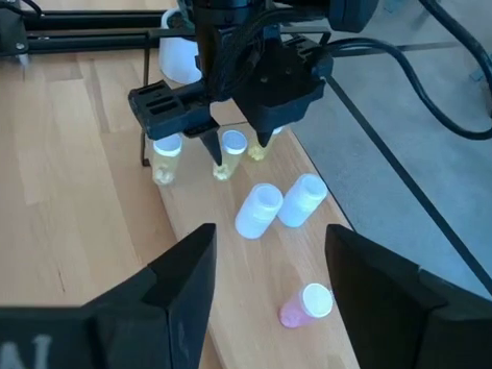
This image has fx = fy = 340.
To bring the tool in line with the white bottle at 306,194, nudge it right.
To face the pink bottle at 309,305 head-on, the arm should shift in its camera frame down.
The white bottle at 306,194 appears at a camera distance of 0.334 metres.
Seen from the wrist camera, the white ribbed cap at 168,146 is offset from the fingertips by 0.077 metres to the left.
Measured from the camera, the white ribbed cap at 168,146 is 0.321 metres away.
